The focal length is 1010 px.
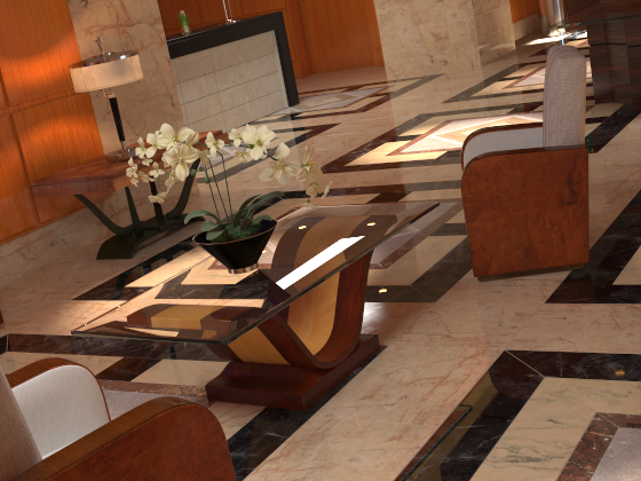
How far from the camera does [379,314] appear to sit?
4632mm

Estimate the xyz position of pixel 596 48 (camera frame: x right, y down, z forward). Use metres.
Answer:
(2.28, -1.59, 8.58)

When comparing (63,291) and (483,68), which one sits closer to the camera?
(63,291)

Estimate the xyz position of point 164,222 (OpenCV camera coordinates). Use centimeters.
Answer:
(-106, -12, 685)

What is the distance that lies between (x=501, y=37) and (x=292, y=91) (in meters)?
2.98

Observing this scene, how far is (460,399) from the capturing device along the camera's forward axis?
362 cm

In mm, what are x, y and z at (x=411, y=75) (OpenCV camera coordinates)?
(1170, -2140, 13262)

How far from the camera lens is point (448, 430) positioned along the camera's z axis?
3410 mm

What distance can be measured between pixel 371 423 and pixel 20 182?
3.86m

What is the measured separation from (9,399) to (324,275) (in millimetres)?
1580

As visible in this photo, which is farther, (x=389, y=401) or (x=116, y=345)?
(x=116, y=345)

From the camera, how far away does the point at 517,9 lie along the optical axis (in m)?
14.9

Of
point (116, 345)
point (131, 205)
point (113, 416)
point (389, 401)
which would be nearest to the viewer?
point (389, 401)

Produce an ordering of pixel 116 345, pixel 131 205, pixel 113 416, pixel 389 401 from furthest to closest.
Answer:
pixel 131 205, pixel 116 345, pixel 113 416, pixel 389 401

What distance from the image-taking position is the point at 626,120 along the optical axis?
25.6ft

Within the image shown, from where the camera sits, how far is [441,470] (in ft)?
10.4

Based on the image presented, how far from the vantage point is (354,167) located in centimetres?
805

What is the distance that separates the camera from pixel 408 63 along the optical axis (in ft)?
43.4

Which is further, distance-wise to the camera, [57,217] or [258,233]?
[57,217]

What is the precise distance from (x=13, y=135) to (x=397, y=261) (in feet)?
9.28

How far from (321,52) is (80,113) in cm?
899

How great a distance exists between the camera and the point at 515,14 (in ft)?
48.7

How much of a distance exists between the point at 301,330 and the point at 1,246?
3049 mm
